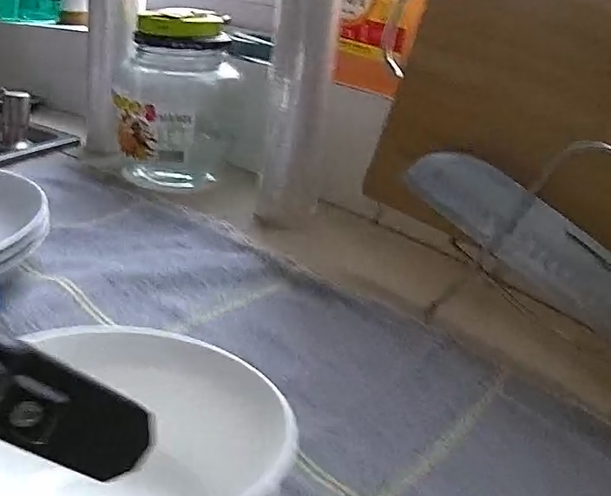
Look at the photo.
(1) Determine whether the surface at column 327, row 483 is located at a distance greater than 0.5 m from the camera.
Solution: nope
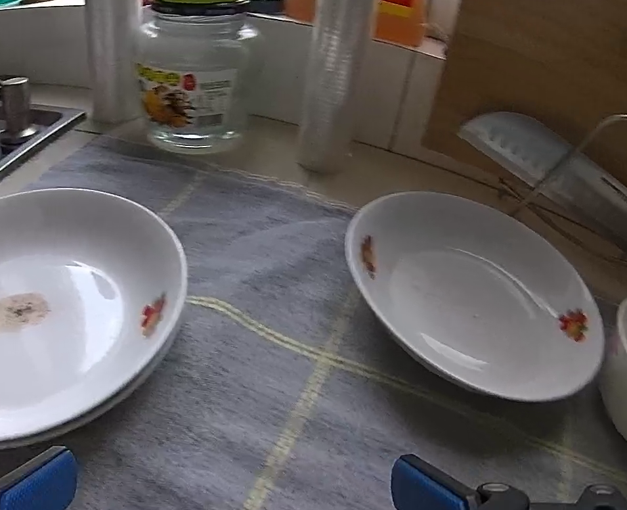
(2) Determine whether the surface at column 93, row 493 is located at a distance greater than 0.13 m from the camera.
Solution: yep
